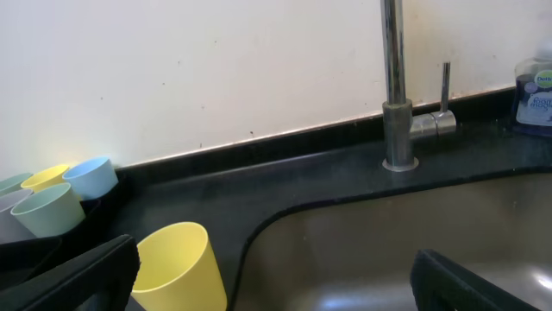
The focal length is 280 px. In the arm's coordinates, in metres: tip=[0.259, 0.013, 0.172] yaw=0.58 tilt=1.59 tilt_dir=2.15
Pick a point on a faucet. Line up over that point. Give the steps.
Faucet: at (396, 86)
Going straight down, the gripper lands: below the image
Offset right in the image ≈ 0.139 m
Offset up in the image ≈ 0.285 m
Image right, in the arm's axes = (cos(yaw), sin(yaw)) = (cos(0.58), sin(0.58)) = (0.836, 0.548)
Image up, in the arm's axes = (-sin(yaw), cos(yaw)) = (-0.548, 0.836)
Move = offset right × image right + offset up × image up = 0.139 × (0.836, 0.548) + 0.285 × (-0.548, 0.836) = (-0.040, 0.314) m
New position = tip + move = (0.259, 0.013) + (-0.040, 0.314) = (0.219, 0.327) m
Length of the move = √((-0.040)² + 0.314²) = 0.317 m
Lined up already (within 0.02 m)? 0.317 ≥ 0.02, so no
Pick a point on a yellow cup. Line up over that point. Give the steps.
Yellow cup: at (177, 264)
Going straight down, the gripper lands: below the image
Offset right in the image ≈ -0.130 m
Offset up in the image ≈ 0.119 m
Image right, in the arm's axes = (cos(yaw), sin(yaw)) = (cos(0.58), sin(0.58)) = (0.836, 0.548)
Image up, in the arm's axes = (-sin(yaw), cos(yaw)) = (-0.548, 0.836)
Move = offset right × image right + offset up × image up = -0.130 × (0.836, 0.548) + 0.119 × (-0.548, 0.836) = (-0.174, 0.028) m
New position = tip + move = (0.259, 0.013) + (-0.174, 0.028) = (0.085, 0.041) m
Length of the move = √((-0.174)² + 0.028²) = 0.176 m
Lined up already (within 0.02 m)? 0.176 ≥ 0.02, so no
